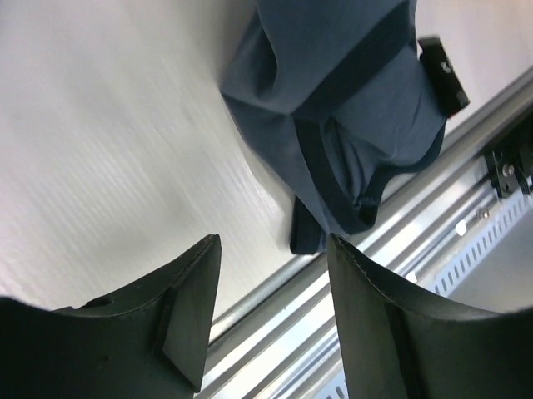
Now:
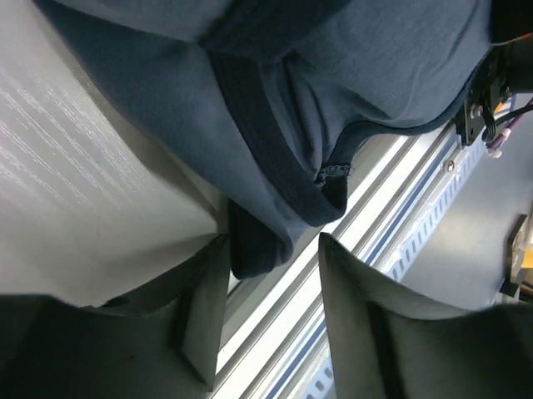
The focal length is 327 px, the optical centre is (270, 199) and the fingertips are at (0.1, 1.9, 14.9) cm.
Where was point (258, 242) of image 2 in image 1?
[310, 230]
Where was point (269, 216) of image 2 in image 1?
[319, 217]
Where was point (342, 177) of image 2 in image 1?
[374, 206]
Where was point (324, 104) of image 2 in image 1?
[359, 153]
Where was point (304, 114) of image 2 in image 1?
[347, 159]
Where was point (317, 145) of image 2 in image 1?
[355, 180]
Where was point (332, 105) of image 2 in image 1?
[364, 154]
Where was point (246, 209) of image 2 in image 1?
[307, 208]
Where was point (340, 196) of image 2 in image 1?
[371, 218]
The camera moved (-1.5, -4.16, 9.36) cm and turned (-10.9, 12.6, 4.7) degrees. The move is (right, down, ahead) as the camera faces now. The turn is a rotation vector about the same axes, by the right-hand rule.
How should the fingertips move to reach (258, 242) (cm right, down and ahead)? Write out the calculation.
In image 1: (310, 230)
Lens distortion: small
Without the rotation = (310, 230) rotated by (10.9, -12.6, -4.7) degrees = (237, 167)
Shift in y = 167 - 242 = -75 px
Pixels from centre = 167 - 199 = -32 px
Depth = (focal length * move down - pixels from centre * move ahead) / shift = (327 * (-4.16) - (-32) * 9.36) / (-75) = (-1360.32 - (-299.52)) / (-75) = -1060.8 / (-75) = 14.1 cm
Right of the camera = (x - centre x) * depth / focal length = (258 - 270) * 14.1 / 327 = -0.5 cm
Down from the camera = (y - centre y) * depth / focal length = (242 - 199) * 14.1 / 327 = 1.9 cm
Offset = (right, down, depth) - fingertips = (-0.5, 1.9, 14.1) - (0.1, 1.9, 14.9) = (-0.6, 0.0, -0.8) cm
Would closing now pinch that exact spot? yes
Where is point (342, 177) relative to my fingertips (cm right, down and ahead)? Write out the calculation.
In image 1: (374, 206)
Lens distortion: small
Without the rotation = (374, 206) rotated by (10.9, -12.6, -4.7) degrees = (297, 139)
Shift in x = 297 - 342 = -45 px
Pixels from centre = 297 - 270 = 27 px
Depth = (focal length * move right - pixels from centre * move ahead) / shift = (327 * (-1.5) - 27 * 9.36) / (-45) = (-490.5 - 252.72) / (-45) = -743.22 / (-45) = 16.5 cm
Right of the camera = (x - centre x) * depth / focal length = (342 - 270) * 16.5 / 327 = 3.6 cm
Down from the camera = (y - centre y) * depth / focal length = (177 - 199) * 16.5 / 327 = -1.1 cm
Offset = (right, down, depth) - fingertips = (3.6, -1.1, 16.5) - (0.1, 1.9, 14.9) = (3.5, -3.0, 1.6) cm
Would closing now pinch that exact spot? no
